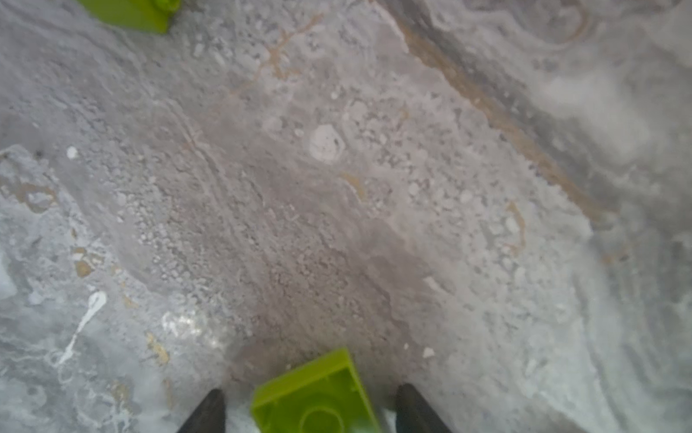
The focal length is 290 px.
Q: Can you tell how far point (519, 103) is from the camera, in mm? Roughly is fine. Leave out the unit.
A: 93
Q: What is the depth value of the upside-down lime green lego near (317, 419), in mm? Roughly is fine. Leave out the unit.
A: 84
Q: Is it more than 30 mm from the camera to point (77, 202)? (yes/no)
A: Yes
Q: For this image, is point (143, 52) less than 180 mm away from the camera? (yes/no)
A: Yes
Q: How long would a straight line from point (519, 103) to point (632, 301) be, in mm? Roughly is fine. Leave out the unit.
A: 69
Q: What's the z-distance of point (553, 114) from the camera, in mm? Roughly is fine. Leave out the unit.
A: 94
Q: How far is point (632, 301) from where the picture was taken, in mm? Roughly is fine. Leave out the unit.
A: 102
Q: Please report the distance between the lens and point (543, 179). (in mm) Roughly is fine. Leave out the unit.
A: 96
